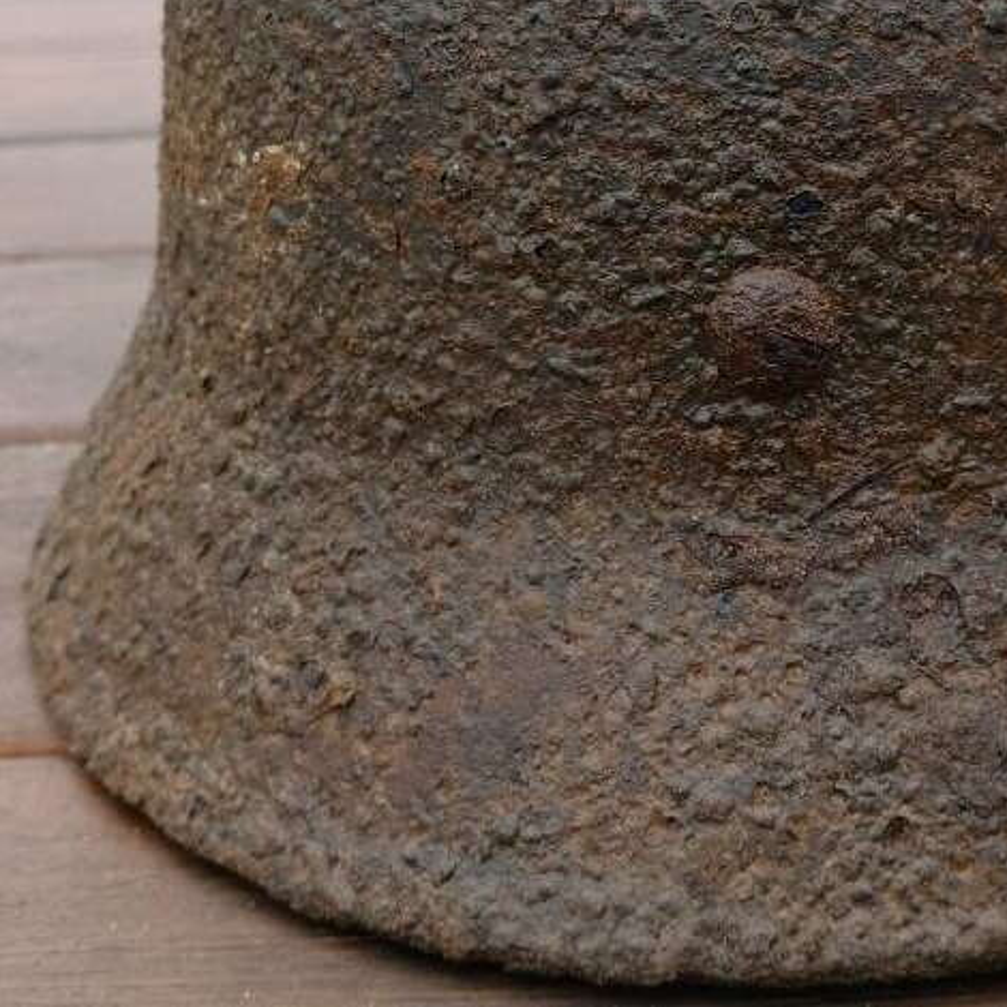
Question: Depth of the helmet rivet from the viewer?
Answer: 38.4 cm

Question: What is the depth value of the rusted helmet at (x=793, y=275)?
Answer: 38.5 cm

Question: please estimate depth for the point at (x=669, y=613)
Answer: 39.3 cm

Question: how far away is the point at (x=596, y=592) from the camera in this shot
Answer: 39.5 cm

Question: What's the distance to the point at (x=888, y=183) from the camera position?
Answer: 38.3 cm

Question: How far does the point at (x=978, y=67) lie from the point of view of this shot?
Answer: 38.1 cm

